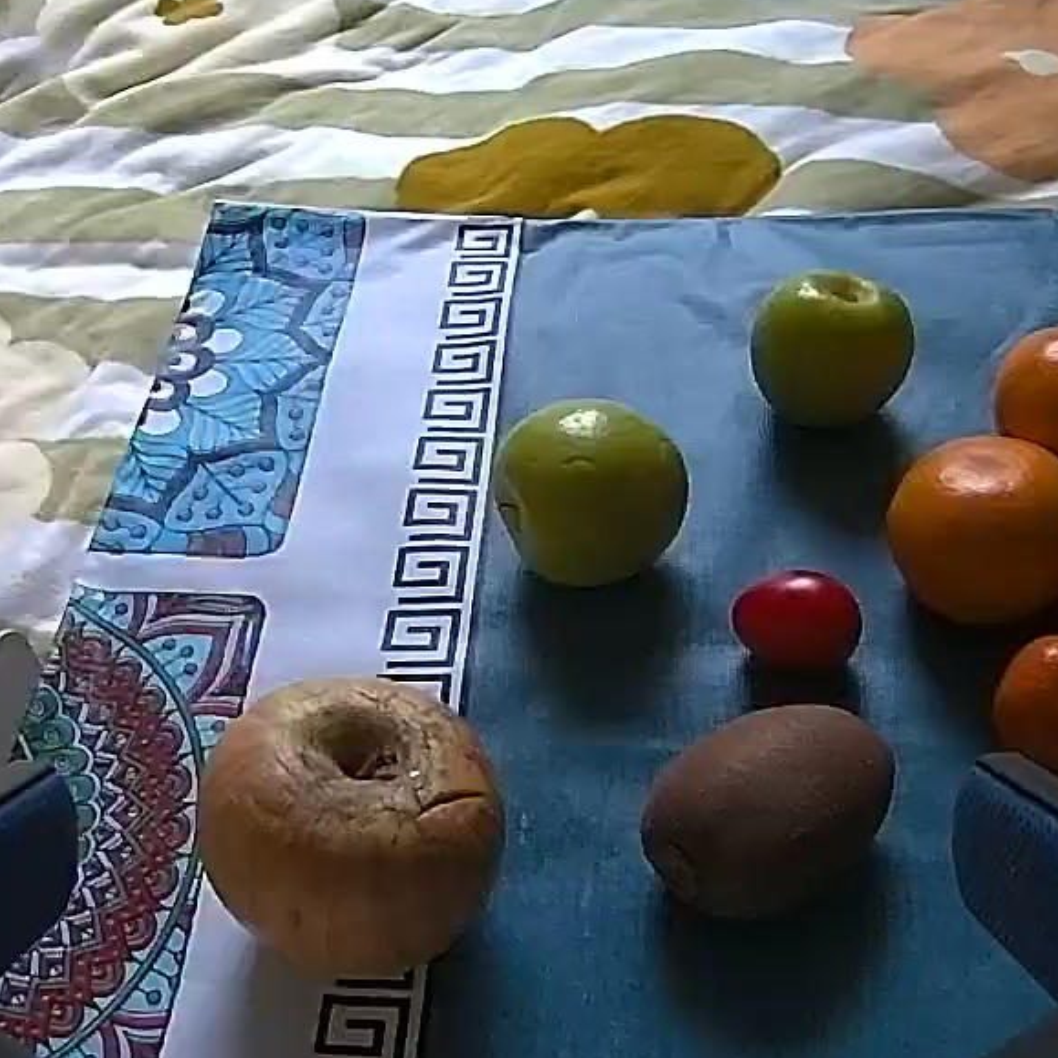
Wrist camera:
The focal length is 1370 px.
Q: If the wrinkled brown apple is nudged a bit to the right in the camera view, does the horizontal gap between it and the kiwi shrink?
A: Yes.
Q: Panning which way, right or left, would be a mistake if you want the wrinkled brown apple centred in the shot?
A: Right.
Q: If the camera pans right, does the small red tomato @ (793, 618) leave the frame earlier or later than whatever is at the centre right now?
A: Later.
